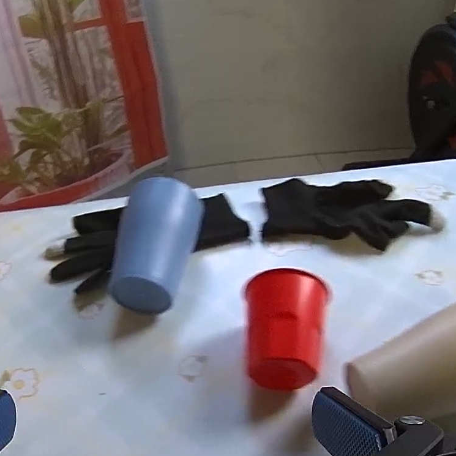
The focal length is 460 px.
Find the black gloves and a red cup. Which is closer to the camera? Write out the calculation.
Black gloves: at (344, 212), depth ≈ 40.2 cm
Red cup: at (286, 325), depth ≈ 27.6 cm
Comparison: 27.6 < 40.2
Closer: red cup
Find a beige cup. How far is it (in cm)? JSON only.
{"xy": [436, 356], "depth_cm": 22.6}
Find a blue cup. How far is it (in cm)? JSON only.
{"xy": [155, 249], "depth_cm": 34.9}
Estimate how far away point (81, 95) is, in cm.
92.2
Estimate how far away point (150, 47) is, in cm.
94.2
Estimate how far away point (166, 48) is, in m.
1.152
